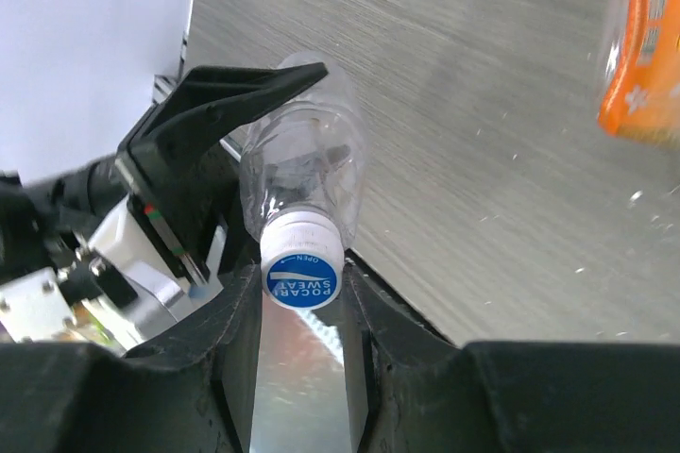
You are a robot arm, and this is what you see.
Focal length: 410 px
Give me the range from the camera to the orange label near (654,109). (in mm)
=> 198 millimetres from the camera.
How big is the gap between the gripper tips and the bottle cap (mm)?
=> The fingertips are 16 millimetres from the bottle cap.
